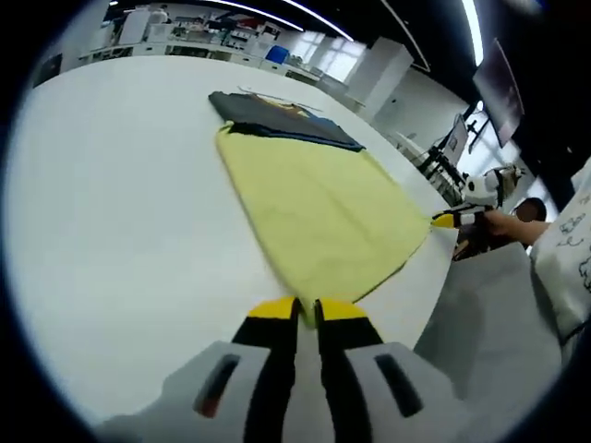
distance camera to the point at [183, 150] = 0.176 m
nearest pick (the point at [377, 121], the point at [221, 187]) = the point at [221, 187]
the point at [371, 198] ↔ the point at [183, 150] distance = 0.259 m
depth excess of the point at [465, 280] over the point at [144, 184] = 0.138 m
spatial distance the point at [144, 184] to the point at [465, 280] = 0.497 m
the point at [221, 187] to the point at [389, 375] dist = 0.181 m
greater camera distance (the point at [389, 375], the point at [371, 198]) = the point at [371, 198]
